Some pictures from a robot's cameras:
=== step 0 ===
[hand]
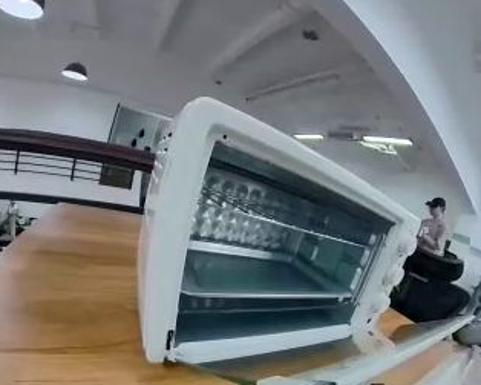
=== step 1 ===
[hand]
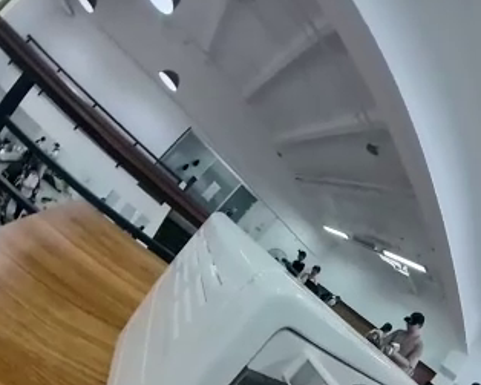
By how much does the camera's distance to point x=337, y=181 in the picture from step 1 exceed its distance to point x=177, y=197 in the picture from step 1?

About 3.92 m further away.

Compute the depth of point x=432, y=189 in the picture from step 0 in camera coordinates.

It's about 3.93 m away.

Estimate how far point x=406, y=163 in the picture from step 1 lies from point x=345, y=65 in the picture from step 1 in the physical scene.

2.05 m

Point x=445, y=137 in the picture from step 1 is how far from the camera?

The depth is 1.28 m.

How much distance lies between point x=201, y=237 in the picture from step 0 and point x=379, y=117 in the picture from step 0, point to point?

About 5.20 m apart.

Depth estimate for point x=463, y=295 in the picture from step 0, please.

Close to 0.62 m.

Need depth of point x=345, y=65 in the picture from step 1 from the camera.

Point x=345, y=65 in the picture from step 1 sits about 2.85 m away.

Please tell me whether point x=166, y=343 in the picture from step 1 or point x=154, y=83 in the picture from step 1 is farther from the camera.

Point x=154, y=83 in the picture from step 1 is the farther one.

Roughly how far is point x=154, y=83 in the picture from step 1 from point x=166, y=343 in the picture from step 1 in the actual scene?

Approximately 6.62 m.

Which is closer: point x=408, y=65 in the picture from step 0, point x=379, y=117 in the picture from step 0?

That's point x=408, y=65 in the picture from step 0.

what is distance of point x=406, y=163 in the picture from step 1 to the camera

The camera is 1.41 m from point x=406, y=163 in the picture from step 1.

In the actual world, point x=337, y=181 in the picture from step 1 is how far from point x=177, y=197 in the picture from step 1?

Close to 4.57 m.

